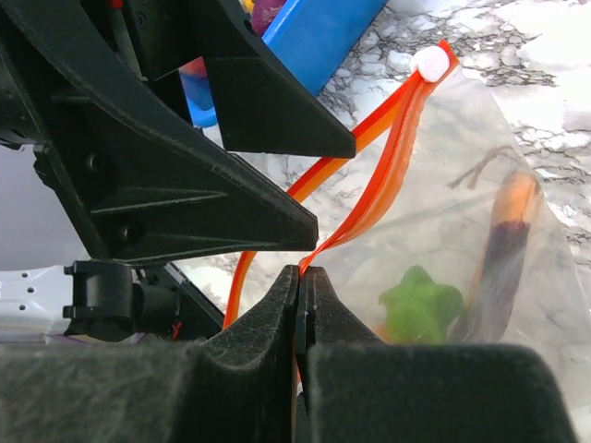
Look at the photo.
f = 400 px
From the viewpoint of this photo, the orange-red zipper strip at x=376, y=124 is 19.4 centimeters away.
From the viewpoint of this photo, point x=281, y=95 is 19.7 centimeters away.
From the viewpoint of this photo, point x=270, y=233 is 14.8 centimeters away.
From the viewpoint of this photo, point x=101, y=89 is 11.9 centimeters away.
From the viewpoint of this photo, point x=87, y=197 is 14.1 centimeters away.
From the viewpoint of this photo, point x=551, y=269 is 31.0 centimeters away.
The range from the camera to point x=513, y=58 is 36.9 centimeters.
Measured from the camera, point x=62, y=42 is 11.3 centimeters away.
